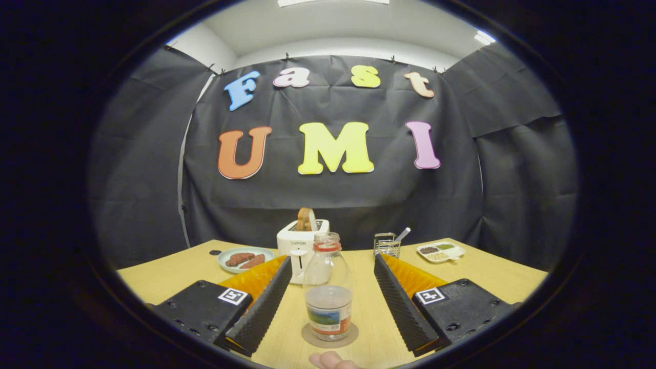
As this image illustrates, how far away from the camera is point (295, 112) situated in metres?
0.772

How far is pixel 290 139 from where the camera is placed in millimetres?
753

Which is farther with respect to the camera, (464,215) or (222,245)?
(464,215)

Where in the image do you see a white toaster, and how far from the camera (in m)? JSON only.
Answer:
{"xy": [300, 246], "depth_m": 0.344}

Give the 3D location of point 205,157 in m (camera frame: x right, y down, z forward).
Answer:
(-0.717, -0.215, 0.736)

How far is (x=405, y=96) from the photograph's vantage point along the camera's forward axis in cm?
78.6

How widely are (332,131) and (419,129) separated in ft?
1.518

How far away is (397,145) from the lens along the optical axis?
744mm

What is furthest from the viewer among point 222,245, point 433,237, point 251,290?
point 433,237

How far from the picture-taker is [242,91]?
31.29 inches

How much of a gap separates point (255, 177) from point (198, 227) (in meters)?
0.514

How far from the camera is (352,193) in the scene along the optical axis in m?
0.717

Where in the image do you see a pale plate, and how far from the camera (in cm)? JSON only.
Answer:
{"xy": [236, 269], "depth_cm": 37.1}

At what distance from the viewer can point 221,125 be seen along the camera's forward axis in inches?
30.36

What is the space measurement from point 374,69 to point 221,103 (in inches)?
41.68

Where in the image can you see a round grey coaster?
(330, 343)

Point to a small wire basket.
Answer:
(387,245)

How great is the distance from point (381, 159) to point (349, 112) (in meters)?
0.331

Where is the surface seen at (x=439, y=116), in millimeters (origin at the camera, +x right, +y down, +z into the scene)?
(642, -512, 756)

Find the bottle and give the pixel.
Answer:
[328,286]

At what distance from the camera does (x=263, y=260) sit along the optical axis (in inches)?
18.55

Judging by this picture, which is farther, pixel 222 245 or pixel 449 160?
pixel 449 160
